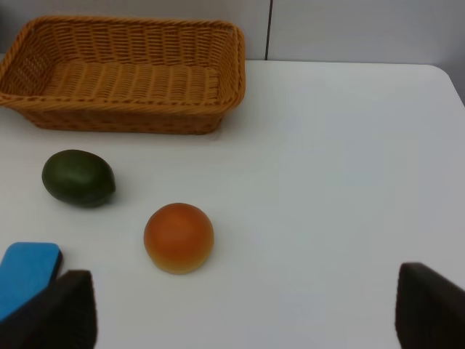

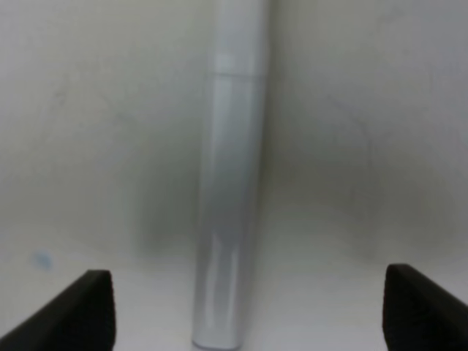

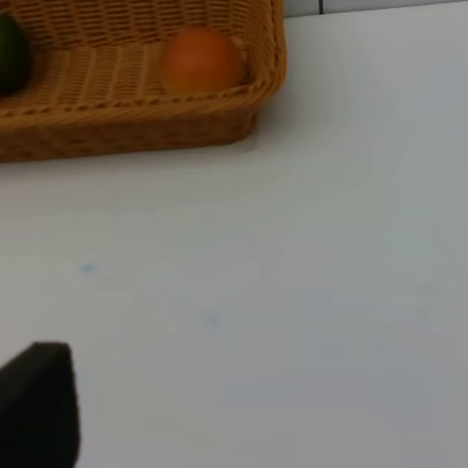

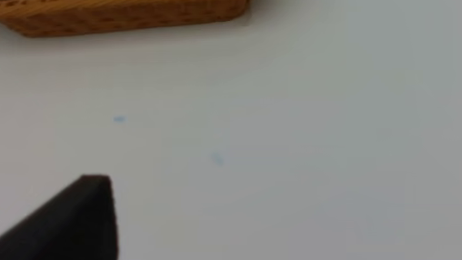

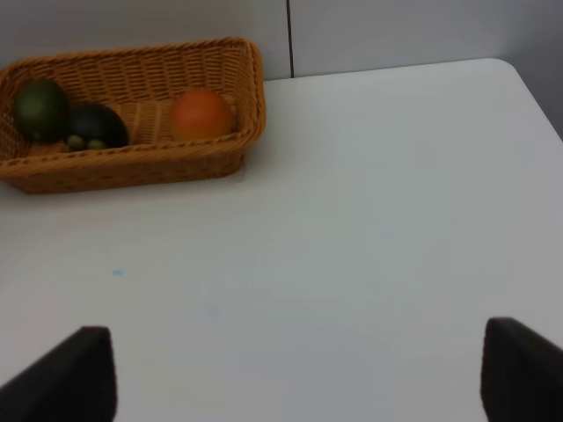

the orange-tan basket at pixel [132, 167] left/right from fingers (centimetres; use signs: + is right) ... -14.5
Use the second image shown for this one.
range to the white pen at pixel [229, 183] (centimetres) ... 13.4
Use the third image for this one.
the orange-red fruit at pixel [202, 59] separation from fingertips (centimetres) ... 44.9
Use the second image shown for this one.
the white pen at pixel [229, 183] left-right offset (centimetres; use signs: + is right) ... -0.6
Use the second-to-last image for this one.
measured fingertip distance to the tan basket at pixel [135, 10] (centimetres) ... 42.7
